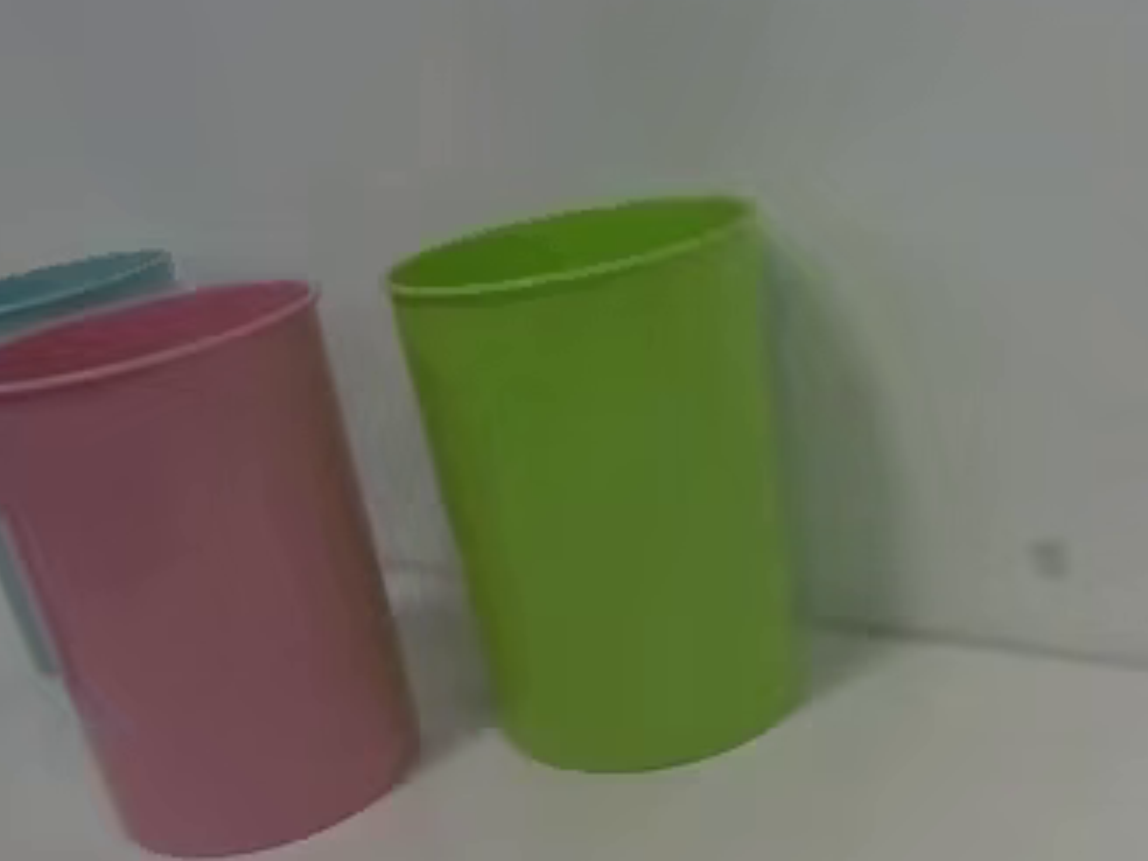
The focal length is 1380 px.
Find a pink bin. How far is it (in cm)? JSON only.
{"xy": [194, 533], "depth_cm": 54.5}
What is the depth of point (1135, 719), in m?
0.562
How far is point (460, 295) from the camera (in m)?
0.509
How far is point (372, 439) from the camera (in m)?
0.837
